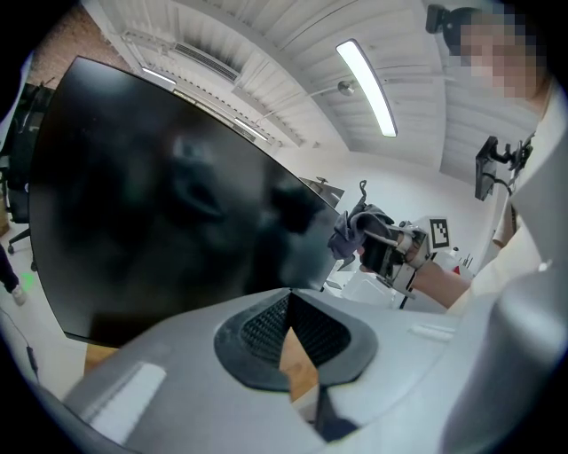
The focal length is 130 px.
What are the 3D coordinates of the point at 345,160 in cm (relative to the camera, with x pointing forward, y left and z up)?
(250.5, -122.6, 132.5)

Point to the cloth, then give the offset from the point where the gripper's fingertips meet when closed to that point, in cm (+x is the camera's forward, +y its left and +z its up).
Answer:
[347,233], offset (8.8, -8.6, 3.9)

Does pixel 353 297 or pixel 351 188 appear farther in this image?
pixel 351 188

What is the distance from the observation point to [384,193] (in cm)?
182.8

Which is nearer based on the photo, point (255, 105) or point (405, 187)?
point (405, 187)

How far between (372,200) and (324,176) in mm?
1218

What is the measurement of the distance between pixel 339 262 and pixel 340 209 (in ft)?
4.877

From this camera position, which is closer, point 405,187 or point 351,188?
point 405,187

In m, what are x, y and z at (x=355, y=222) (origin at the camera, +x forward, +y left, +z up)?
(0.192, -0.105, 0.004)

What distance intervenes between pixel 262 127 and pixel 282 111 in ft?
5.745

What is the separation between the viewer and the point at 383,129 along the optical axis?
1.178 metres

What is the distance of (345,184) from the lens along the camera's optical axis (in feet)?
7.773

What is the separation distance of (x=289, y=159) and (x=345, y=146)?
1.932 metres

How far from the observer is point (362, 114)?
1581mm

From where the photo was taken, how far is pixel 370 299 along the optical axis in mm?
685

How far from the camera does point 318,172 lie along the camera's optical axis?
9.637 feet

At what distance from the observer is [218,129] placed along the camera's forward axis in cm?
10.6

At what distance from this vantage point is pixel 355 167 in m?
2.310
